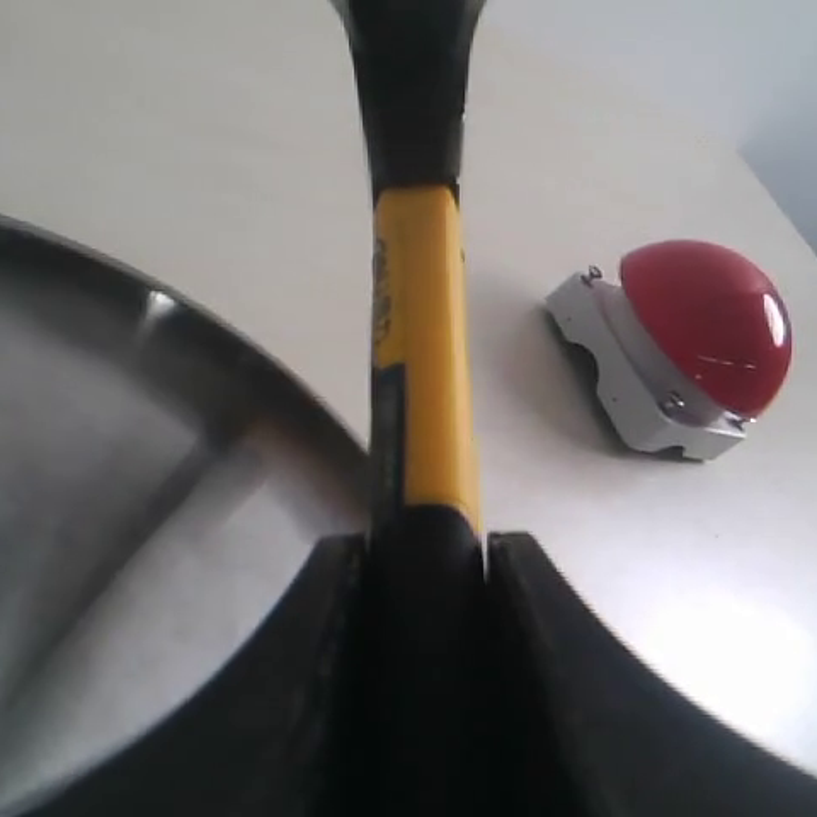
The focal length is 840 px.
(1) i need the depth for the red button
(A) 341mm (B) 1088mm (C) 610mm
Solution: A
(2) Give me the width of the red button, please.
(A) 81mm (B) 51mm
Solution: A
